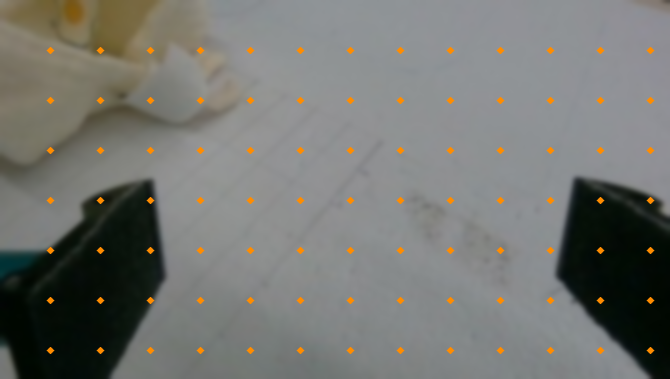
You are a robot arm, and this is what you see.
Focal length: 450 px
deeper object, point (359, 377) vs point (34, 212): point (34, 212)
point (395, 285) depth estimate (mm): 171
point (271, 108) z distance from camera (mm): 230
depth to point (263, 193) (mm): 193
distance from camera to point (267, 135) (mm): 217
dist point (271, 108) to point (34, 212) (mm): 116
